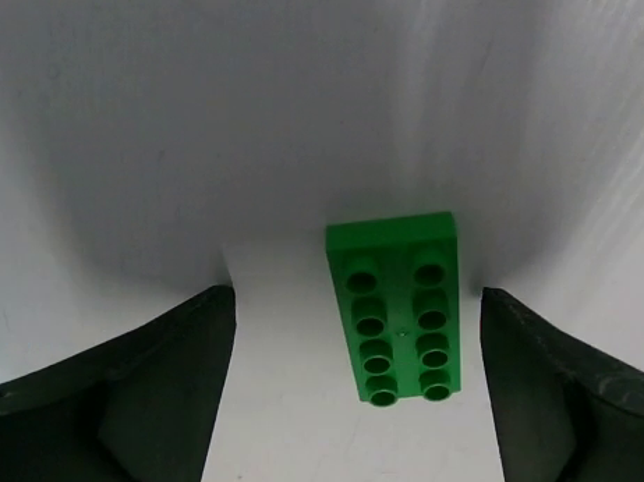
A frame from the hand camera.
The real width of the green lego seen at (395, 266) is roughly 31 mm.
